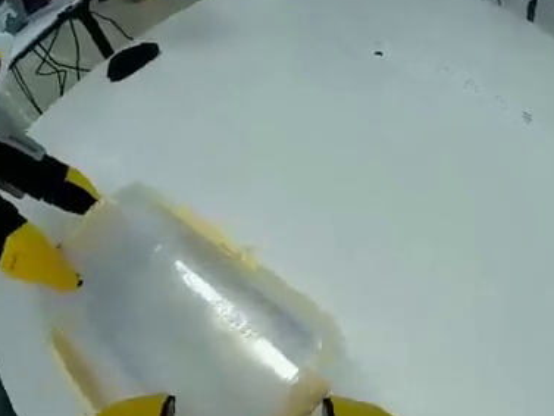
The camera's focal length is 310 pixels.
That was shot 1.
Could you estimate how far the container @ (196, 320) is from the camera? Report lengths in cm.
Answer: 20.5 cm
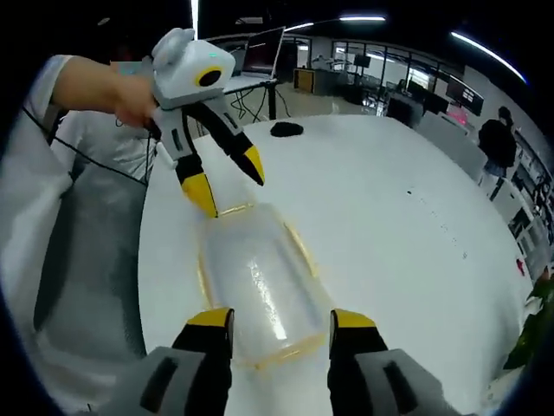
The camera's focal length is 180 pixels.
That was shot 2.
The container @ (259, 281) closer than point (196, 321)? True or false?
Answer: false
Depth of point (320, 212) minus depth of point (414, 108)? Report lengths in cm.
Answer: -215.8 cm
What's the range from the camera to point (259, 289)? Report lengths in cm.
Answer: 23.3 cm
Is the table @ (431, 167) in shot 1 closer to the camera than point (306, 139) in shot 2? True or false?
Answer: true
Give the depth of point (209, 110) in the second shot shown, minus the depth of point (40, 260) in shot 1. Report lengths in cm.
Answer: 4.9 cm
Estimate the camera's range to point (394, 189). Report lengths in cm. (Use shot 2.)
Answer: 36.4 cm
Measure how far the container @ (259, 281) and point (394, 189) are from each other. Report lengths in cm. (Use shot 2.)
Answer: 36.0 cm
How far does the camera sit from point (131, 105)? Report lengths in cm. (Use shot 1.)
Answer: 38.8 cm
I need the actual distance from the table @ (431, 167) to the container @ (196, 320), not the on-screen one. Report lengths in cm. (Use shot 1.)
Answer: 23.9 cm
